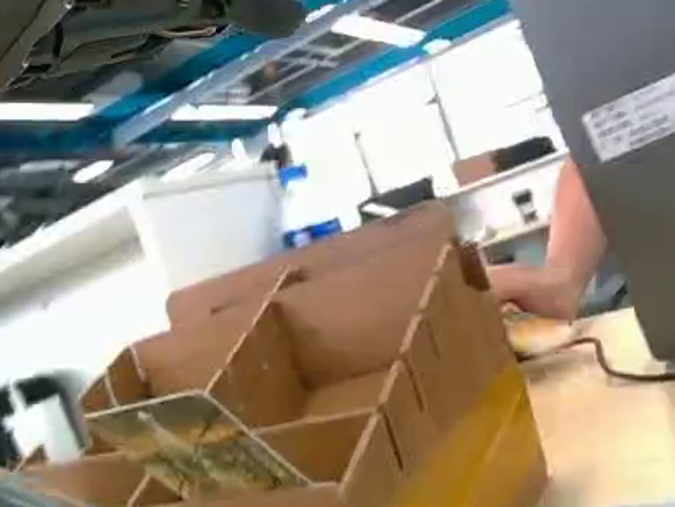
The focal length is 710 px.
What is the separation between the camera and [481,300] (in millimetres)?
296

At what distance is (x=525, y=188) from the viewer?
279.5 centimetres

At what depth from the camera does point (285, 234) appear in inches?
28.60

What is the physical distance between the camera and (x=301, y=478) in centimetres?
19.6
